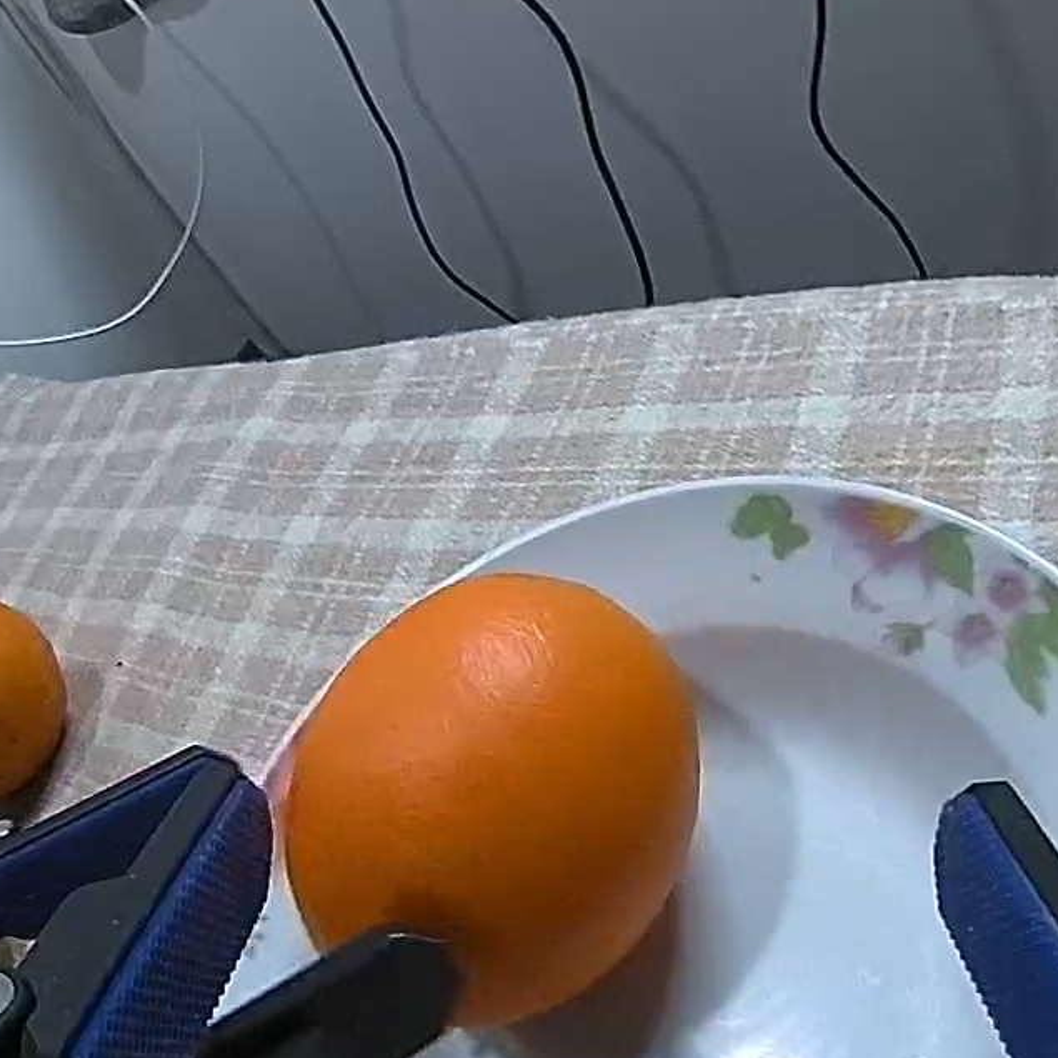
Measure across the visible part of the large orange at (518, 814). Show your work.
Actual span ≈ 6.2 cm
Edge pixels: (335, 677), (658, 918)
Span in pixels = √((658 - 335)² + (918 - 677)²) = 403 px
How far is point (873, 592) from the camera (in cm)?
17.6
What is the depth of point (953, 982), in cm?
14.4
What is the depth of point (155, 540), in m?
0.326
